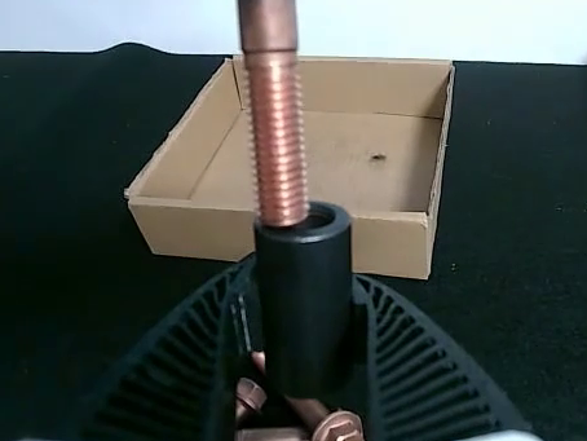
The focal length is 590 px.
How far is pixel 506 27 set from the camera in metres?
0.418

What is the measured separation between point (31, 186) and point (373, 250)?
24.6 centimetres

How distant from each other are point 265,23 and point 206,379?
0.062 metres

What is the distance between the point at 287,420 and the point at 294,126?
175mm

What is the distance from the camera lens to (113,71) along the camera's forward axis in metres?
0.505

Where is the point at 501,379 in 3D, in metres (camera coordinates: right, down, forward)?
(0.088, 0.068, 0.252)

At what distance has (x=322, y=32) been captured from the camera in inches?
17.85

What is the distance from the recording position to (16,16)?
51.1 centimetres

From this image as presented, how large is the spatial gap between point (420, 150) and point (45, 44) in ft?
1.169

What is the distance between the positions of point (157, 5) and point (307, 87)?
0.160 meters

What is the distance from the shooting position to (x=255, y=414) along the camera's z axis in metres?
0.258

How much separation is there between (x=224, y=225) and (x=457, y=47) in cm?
24.7

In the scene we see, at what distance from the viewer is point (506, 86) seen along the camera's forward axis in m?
0.418

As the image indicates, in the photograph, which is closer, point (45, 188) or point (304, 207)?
point (304, 207)

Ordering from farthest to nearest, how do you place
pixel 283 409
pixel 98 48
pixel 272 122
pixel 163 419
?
pixel 98 48 → pixel 283 409 → pixel 272 122 → pixel 163 419

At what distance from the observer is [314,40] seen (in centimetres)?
45.9

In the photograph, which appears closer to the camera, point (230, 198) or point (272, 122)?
point (272, 122)

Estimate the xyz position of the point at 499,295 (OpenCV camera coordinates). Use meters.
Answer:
(0.100, 0.036, 0.284)

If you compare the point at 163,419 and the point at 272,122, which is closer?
the point at 163,419

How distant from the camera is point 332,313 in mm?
118

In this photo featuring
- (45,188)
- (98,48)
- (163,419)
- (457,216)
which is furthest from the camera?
(98,48)

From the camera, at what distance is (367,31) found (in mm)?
444

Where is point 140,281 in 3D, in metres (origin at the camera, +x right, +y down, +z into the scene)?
(-0.083, 0.033, 0.327)
